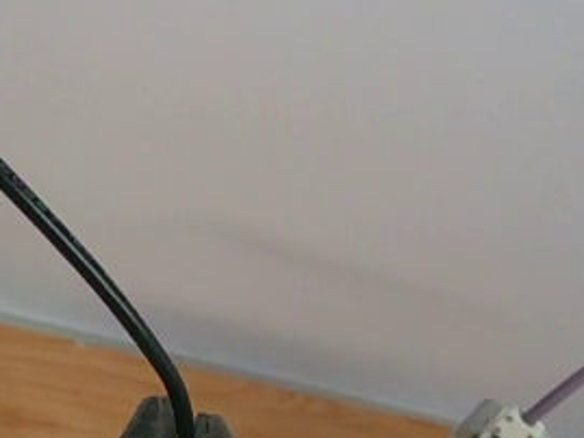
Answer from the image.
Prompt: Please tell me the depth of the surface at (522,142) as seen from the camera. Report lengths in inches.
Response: 28.4 in.

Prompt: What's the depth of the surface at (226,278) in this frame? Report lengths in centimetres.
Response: 73.1 cm.

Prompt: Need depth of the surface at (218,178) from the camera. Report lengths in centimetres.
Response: 66.3 cm.

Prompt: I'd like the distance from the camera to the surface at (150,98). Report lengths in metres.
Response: 0.606 m.

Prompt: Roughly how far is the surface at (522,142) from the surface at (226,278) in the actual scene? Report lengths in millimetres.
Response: 264 mm.

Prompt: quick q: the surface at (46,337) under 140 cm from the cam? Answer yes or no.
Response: Yes.

